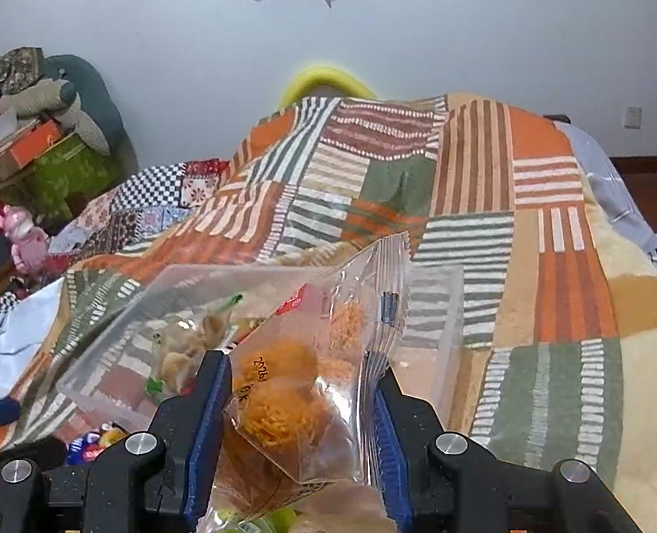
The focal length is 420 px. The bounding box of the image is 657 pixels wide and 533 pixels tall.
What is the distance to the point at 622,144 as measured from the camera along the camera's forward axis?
141.0 cm

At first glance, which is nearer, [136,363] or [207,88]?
[136,363]

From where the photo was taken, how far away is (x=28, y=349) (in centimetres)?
63.0

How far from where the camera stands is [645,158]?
4.609 feet

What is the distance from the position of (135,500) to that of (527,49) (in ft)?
5.443

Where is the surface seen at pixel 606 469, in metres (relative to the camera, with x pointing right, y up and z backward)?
(0.169, -0.120, -0.189)

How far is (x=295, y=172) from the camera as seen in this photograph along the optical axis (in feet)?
1.989

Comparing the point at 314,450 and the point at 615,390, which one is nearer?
the point at 314,450

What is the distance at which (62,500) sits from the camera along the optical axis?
0.058 metres

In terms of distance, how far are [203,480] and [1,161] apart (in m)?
1.720

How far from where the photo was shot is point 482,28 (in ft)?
4.122

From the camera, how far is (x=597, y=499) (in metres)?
0.057

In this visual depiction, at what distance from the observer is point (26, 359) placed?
0.617 m

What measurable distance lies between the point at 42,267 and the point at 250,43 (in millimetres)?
1070

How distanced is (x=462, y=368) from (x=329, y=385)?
0.697 feet

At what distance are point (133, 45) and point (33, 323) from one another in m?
1.280

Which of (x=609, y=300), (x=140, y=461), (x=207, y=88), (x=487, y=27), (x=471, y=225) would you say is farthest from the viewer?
(x=207, y=88)

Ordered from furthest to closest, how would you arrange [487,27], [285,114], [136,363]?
[487,27]
[285,114]
[136,363]

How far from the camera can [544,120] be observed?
0.610 metres

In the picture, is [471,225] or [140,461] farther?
[471,225]

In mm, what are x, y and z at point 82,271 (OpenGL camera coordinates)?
(-305, -7, -463)

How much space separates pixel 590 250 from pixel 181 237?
522mm

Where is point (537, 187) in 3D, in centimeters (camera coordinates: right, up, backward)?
(29.5, 10.9, -53.3)
